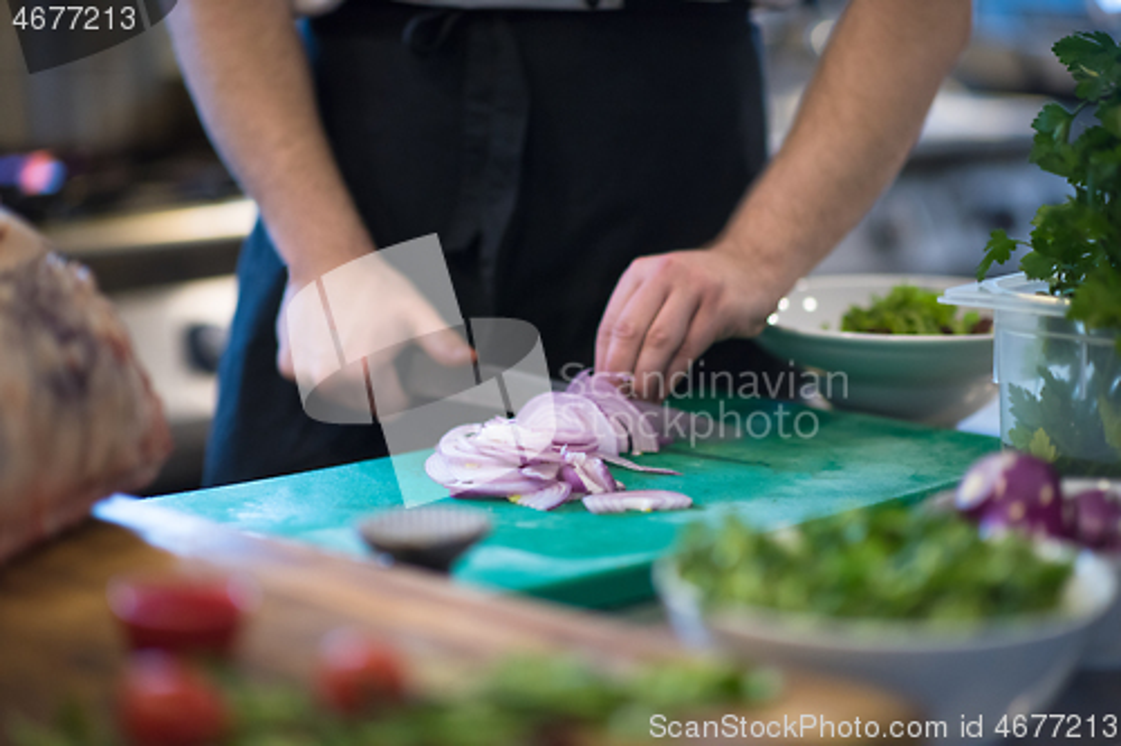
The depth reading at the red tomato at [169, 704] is 0.668 m.
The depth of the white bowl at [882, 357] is 1.175 m.
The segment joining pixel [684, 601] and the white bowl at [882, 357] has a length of 0.504 m.
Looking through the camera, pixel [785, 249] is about 1.214 m away.
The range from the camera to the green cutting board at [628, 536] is 0.942 m.
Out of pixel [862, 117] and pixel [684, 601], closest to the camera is pixel [684, 601].
